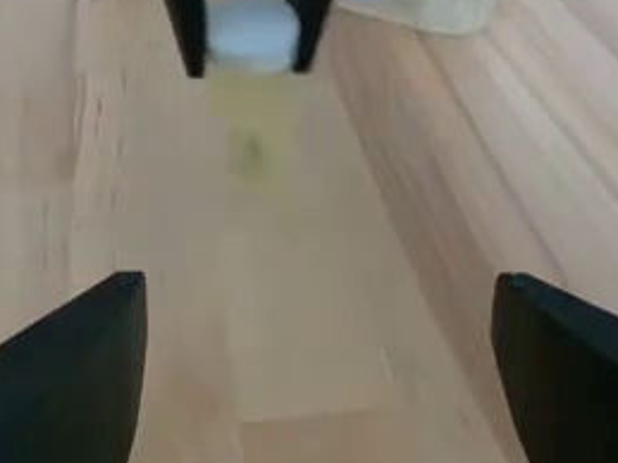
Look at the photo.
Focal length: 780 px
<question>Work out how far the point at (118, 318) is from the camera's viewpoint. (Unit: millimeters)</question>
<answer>~88 mm</answer>
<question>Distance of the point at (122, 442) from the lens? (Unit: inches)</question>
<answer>~3.6 in</answer>
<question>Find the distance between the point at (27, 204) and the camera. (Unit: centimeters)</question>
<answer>~27.2 cm</answer>
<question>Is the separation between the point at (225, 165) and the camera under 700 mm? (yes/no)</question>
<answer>yes</answer>
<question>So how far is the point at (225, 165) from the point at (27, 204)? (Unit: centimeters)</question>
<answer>~7.5 cm</answer>
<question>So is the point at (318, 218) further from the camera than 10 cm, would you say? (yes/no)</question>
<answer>yes</answer>
